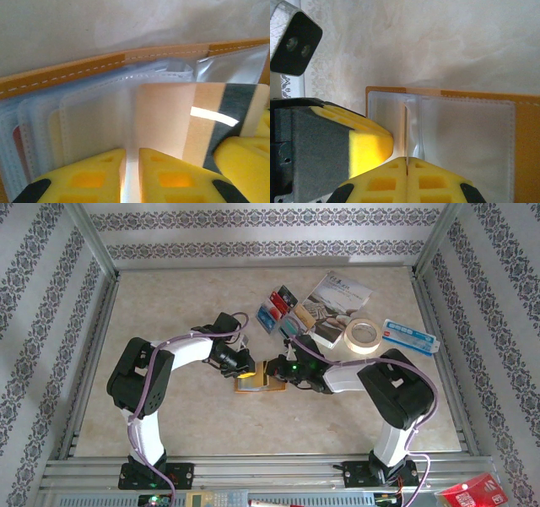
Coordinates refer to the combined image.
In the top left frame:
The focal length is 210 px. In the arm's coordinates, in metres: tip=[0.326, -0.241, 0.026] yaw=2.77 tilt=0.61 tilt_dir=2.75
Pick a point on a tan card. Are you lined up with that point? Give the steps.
Tan card: pixel (202, 111)
Spot straight below the gripper: (130, 157)
Gap right in the picture ≈ 0.028 m
Gap up in the picture ≈ 0.022 m
Picture right, in the arm's axes = (cos(yaw), sin(yaw)) = (cos(2.77), sin(2.77)) = (-0.932, 0.363)
Picture up, in the arm's axes = (-sin(yaw), cos(yaw)) = (-0.363, -0.932)
Move = gap right × picture right + gap up × picture up = 0.028 × (-0.932, 0.363) + 0.022 × (-0.363, -0.932) = (-0.034, -0.010) m
Goal = tip + move = (0.326, -0.241) + (-0.034, -0.010) = (0.292, -0.251) m
Distance to move = √((-0.034)² + (-0.010)²) = 0.035 m
Lined up (within 0.02 m)? 0.035 ≥ 0.02, so no
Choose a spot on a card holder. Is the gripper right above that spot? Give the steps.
Card holder: pixel (41, 79)
Spot straight below the gripper: (130, 157)
Gap right in the picture ≈ -0.028 m
Gap up in the picture ≈ 0.045 m
Picture right, in the arm's axes = (cos(yaw), sin(yaw)) = (cos(2.77), sin(2.77)) = (-0.932, 0.363)
Picture up, in the arm's axes = (-sin(yaw), cos(yaw)) = (-0.363, -0.932)
Move = gap right × picture right + gap up × picture up = -0.028 × (-0.932, 0.363) + 0.045 × (-0.363, -0.932) = (0.010, -0.052) m
Goal = tip + move = (0.326, -0.241) + (0.010, -0.052) = (0.336, -0.293) m
Distance to move = √(0.010² + (-0.052)²) = 0.053 m
Lined up (within 0.02 m)? 0.053 ≥ 0.02, so no
